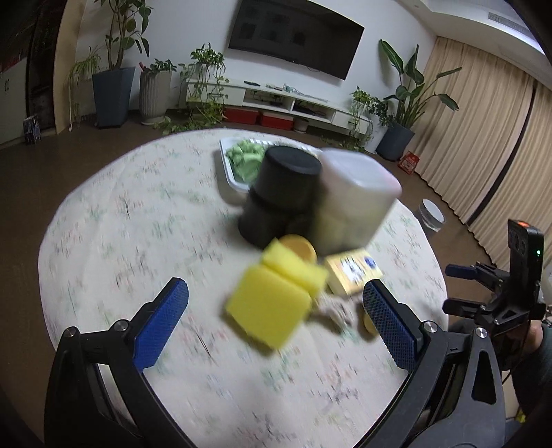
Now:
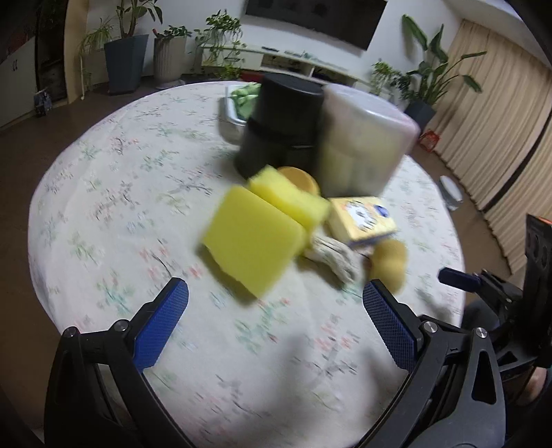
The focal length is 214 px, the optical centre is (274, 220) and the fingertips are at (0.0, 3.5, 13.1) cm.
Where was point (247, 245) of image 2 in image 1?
[267, 312]
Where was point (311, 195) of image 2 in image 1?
[313, 265]
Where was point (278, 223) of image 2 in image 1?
[290, 294]
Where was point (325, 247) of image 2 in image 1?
[326, 305]
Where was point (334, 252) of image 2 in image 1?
[334, 307]
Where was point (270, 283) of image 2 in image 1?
[286, 339]
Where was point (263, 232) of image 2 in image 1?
[279, 302]
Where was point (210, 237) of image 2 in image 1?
[234, 307]
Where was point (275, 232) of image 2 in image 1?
[288, 301]
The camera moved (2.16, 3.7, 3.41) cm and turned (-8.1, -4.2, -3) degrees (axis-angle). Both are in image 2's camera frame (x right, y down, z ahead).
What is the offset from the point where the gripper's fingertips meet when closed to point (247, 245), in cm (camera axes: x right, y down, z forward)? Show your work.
In image 1: (267, 312)
Lens distortion: too large to triangulate
Depth by eye ~ 14.8 cm
Right of the camera = (x - centre x) * depth / focal length = (247 - 274) * 14.8 / 214 = -1.9 cm
Down from the camera = (y - centre y) * depth / focal length = (245 - 220) * 14.8 / 214 = 1.7 cm
From the fingertips = (right, down, depth) - fingertips = (-1.9, 1.7, 14.8) - (0.0, 3.5, 13.1) = (-1.9, -1.8, 1.7) cm
Would the fingertips close on that exact spot? no
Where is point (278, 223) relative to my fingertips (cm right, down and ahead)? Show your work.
In image 1: (290, 294)
Lens distortion: too large to triangulate
Depth by eye ~ 14.8 cm
Right of the camera = (x - centre x) * depth / focal length = (278 - 274) * 14.8 / 214 = 0.3 cm
Down from the camera = (y - centre y) * depth / focal length = (223 - 220) * 14.8 / 214 = 0.2 cm
From the fingertips = (right, down, depth) - fingertips = (0.3, 0.2, 14.8) - (0.0, 3.5, 13.1) = (0.3, -3.3, 1.7) cm
Would the fingertips close on that exact spot? no
